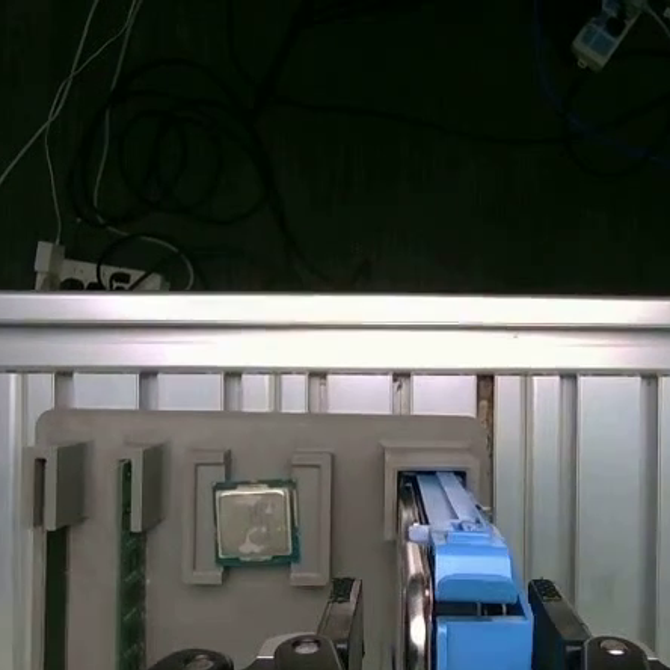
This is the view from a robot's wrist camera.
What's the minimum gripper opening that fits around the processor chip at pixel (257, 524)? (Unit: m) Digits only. 0.036
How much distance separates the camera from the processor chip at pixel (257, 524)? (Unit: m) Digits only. 0.261
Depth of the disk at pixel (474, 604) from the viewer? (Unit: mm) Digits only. 129
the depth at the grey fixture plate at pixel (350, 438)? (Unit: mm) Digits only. 275
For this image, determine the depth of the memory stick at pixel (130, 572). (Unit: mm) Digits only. 255
